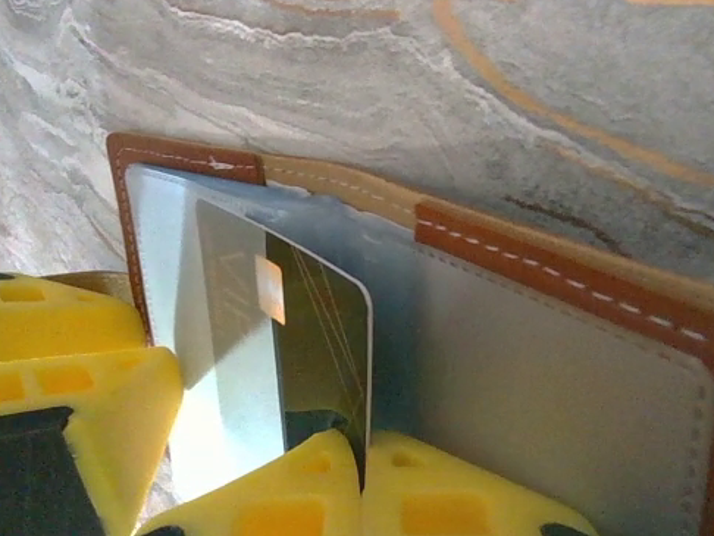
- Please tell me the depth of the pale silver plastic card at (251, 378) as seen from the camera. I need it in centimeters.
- The camera is 11.7 cm from the pale silver plastic card at (251, 378).
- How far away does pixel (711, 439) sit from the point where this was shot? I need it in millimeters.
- The depth is 64 mm.
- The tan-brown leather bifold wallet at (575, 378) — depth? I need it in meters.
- Depth: 0.074 m.
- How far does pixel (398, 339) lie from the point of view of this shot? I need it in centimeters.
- Maybe 9.6 cm.
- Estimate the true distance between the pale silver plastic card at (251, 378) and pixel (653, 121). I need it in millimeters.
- About 85 mm, straight-line.
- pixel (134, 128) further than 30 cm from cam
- No
